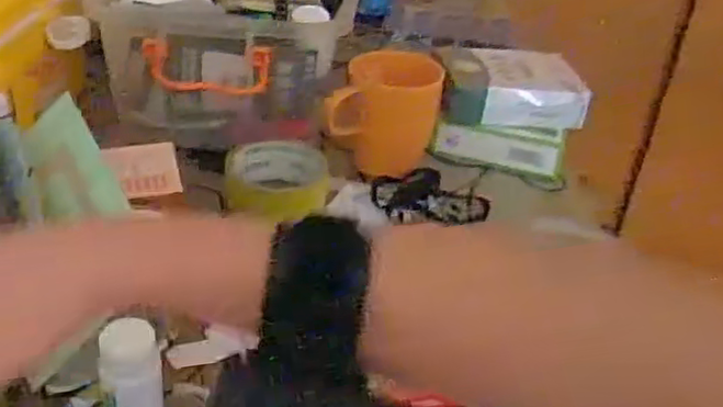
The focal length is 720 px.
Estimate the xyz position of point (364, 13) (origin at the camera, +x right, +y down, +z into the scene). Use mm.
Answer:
(4, -277, 1050)

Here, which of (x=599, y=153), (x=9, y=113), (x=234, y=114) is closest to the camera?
(x=9, y=113)

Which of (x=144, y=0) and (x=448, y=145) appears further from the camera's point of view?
(x=448, y=145)

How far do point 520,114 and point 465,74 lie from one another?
66 mm

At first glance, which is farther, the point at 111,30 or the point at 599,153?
the point at 599,153

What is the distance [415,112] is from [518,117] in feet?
0.334

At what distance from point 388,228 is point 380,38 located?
47.1cm

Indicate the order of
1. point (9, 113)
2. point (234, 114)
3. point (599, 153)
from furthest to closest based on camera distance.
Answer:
point (599, 153)
point (234, 114)
point (9, 113)

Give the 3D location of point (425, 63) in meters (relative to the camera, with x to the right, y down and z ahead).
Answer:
(0.056, -0.128, 0.664)

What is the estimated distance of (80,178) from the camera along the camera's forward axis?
1.571ft

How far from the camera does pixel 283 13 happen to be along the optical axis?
60.0 centimetres

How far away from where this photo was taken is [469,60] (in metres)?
0.740

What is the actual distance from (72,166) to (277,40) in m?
0.217

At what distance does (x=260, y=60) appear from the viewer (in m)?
0.624

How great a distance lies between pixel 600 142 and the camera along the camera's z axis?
1.009m

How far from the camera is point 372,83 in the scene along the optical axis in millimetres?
683

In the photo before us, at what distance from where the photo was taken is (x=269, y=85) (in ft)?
2.109

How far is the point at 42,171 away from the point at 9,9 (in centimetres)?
24.8

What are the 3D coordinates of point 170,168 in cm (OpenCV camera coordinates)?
(-15.6, -2.8, 57.4)

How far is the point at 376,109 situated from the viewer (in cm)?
69.0

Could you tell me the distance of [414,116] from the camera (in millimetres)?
686

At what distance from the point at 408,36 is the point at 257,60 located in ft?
1.412
